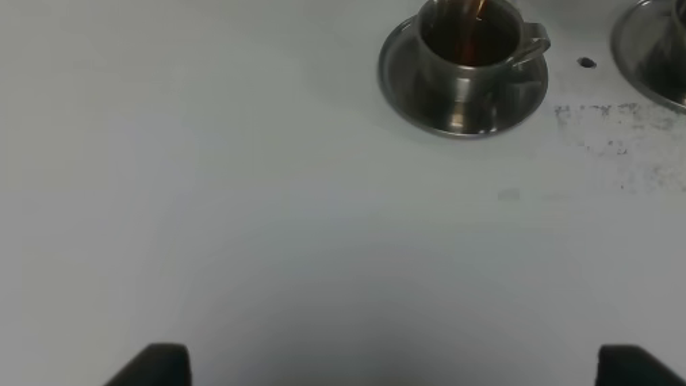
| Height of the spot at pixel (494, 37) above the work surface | 0.029m |
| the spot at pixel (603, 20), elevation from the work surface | 0.000m |
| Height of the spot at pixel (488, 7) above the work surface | 0.037m |
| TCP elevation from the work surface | 0.222m |
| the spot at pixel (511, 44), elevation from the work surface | 0.034m |
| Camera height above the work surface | 0.341m |
